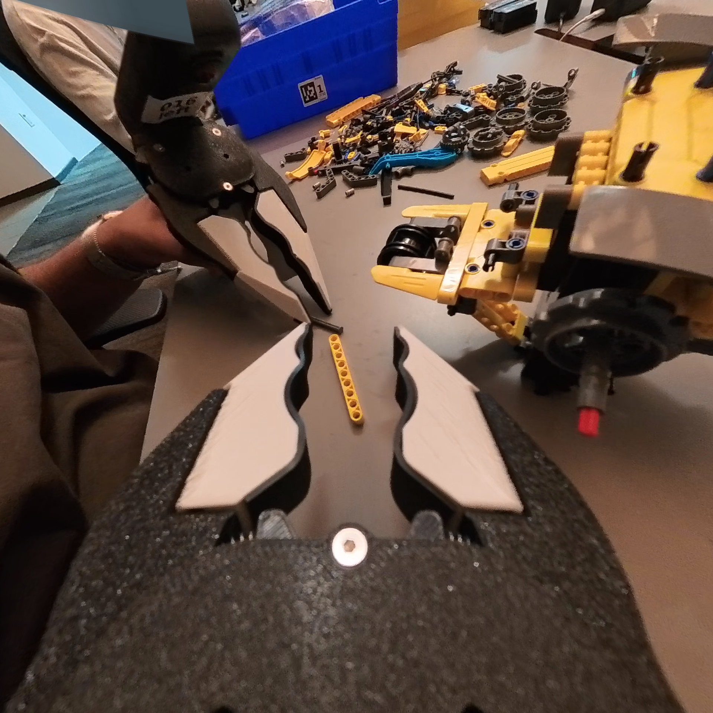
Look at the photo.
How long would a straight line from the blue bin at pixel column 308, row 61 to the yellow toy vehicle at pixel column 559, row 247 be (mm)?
roughly 525 mm

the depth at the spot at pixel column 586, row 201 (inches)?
2.9 in or so.

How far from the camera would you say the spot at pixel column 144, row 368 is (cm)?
It's about 34.1 cm away.

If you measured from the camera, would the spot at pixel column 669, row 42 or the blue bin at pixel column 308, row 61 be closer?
The spot at pixel column 669, row 42 is closer.

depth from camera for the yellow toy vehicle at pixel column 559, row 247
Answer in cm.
Roughly 11.4 cm.

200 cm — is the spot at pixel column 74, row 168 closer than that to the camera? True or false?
false

